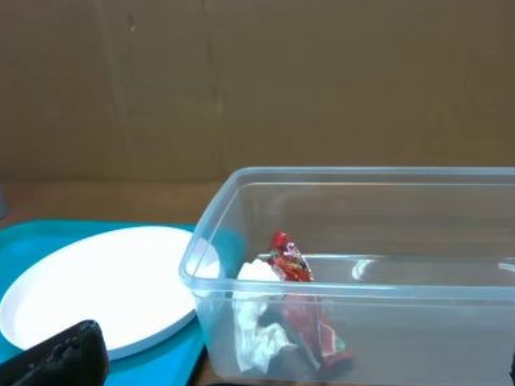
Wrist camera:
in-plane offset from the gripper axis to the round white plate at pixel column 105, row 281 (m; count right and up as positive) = -0.197, -0.181
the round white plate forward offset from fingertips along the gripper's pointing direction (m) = 0.263
